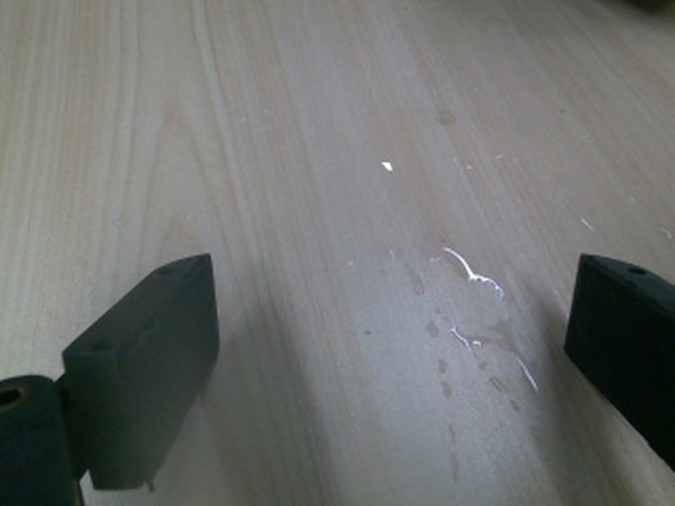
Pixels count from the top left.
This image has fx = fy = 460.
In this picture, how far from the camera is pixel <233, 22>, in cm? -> roughly 16.2 cm
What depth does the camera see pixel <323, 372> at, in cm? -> roughly 10.0 cm
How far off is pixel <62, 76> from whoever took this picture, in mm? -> roughly 150 mm
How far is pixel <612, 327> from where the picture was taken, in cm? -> roughly 7.6 cm
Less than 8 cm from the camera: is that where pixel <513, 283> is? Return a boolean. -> false
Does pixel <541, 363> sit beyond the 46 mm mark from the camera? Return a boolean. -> true
